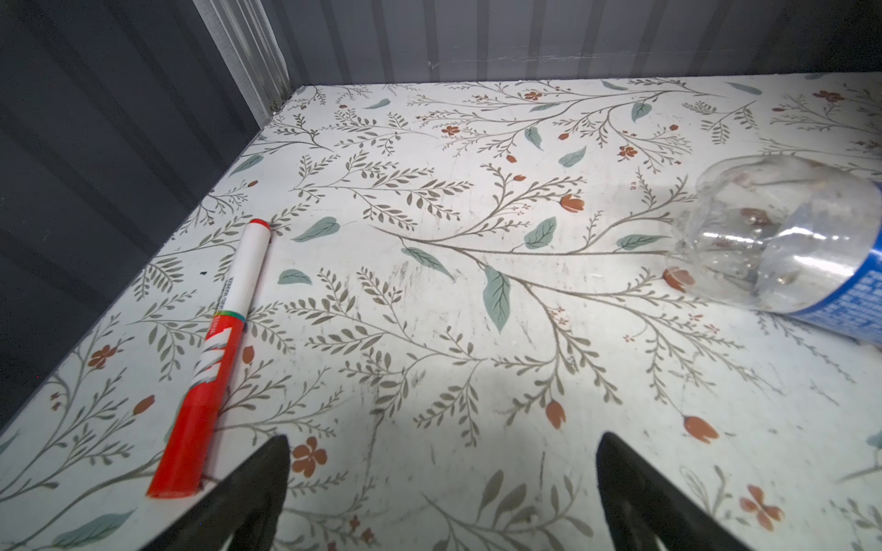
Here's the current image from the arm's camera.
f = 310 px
If the image were flipped left-to-right, on which side of the blue-labelled bottle at column 787, row 248 would the red-and-white marker at column 215, row 352 be, left or right?
right
For someone behind the camera facing the same way, is the blue-labelled bottle at column 787, row 248 on their left-hand side?
no
With y pointing up, when moving the mouse from the blue-labelled bottle at column 787, row 248 to the red-and-white marker at column 215, row 352, is the vertical offset negative or positive?
negative
Judged from the camera's view, is the sentence 'the red-and-white marker at column 215, row 352 is not on the gripper's left' false or true?
false
